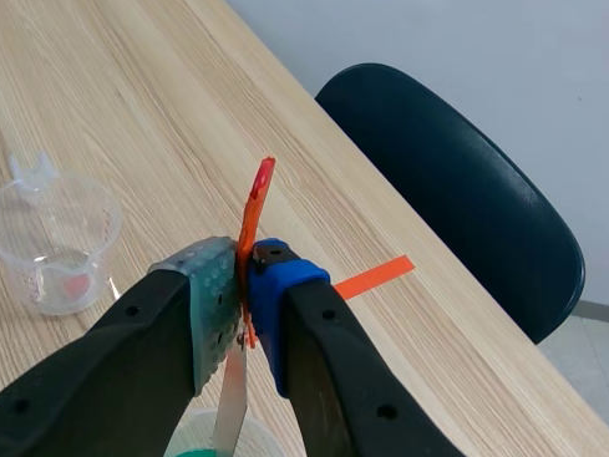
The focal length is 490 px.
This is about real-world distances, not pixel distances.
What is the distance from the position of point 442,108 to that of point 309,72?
16.09 inches

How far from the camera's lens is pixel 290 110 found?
0.66 m

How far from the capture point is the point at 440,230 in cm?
62.0

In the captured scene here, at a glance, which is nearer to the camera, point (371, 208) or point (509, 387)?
point (509, 387)

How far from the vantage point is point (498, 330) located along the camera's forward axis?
520 millimetres

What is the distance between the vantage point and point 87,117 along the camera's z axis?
0.54 meters

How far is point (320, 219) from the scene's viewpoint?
0.55 m

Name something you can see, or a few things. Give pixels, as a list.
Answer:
- clip [255,201]
- strip [231,420]

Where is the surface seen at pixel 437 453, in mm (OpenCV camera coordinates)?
(16, 27, 58)

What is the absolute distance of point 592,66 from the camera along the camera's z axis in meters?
0.98

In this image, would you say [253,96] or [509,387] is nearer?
[509,387]

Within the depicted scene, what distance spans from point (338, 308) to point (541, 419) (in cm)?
46.3

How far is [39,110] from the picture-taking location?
525mm

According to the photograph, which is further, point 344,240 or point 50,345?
point 344,240

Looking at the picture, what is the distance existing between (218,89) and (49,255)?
0.33 meters

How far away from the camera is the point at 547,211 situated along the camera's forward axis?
567 millimetres

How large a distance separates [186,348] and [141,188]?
427mm

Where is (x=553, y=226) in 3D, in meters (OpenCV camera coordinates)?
(0.282, -0.003, 0.558)
